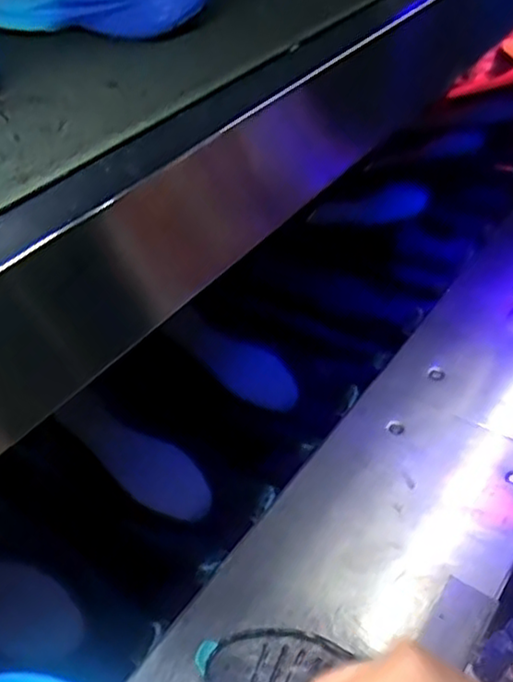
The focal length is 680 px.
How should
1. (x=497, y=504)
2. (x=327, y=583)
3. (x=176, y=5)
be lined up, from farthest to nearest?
(x=497, y=504), (x=327, y=583), (x=176, y=5)

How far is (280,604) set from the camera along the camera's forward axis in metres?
0.632

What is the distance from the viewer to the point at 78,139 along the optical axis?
0.445 m

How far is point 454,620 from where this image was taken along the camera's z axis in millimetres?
601

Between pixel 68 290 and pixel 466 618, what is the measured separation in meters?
0.571

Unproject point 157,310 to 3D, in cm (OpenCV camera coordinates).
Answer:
(-13.7, -4.2, 94.9)

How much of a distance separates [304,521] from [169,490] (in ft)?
0.570

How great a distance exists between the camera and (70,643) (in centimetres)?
66.0

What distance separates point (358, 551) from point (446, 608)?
0.316 feet

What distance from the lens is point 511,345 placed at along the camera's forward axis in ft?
3.276

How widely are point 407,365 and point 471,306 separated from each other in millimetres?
190

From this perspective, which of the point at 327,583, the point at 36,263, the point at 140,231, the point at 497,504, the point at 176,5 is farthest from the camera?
the point at 140,231

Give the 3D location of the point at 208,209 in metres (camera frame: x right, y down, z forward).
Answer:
(-0.064, -0.174, 0.907)

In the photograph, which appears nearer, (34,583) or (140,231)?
(34,583)

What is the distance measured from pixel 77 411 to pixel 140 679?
0.323 metres

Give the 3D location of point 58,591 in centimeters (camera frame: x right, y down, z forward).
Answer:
(-19.8, 25.1, 67.9)

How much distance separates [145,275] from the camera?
0.943 m

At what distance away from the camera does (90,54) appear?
584 millimetres

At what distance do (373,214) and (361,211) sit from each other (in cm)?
2.2

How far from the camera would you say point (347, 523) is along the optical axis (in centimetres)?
68.2

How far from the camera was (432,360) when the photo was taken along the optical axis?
915 millimetres

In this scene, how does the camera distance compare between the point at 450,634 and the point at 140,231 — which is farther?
the point at 140,231

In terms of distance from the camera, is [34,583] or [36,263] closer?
[34,583]
